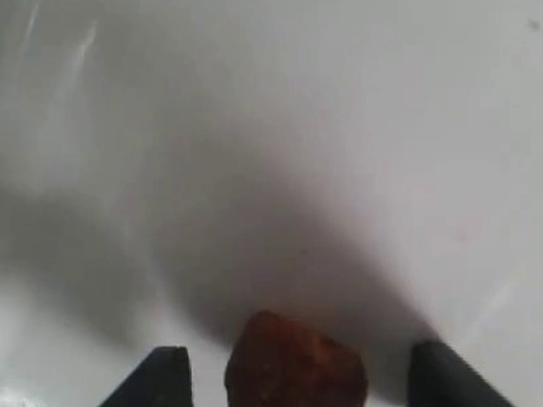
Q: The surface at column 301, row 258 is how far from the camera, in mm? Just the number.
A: 117
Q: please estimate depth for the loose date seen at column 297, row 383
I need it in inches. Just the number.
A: 4.2
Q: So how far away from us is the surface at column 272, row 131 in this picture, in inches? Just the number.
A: 4.2
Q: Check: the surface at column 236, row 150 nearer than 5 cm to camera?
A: No
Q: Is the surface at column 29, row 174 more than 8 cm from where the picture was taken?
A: Yes
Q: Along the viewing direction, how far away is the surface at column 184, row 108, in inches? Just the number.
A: 4.3
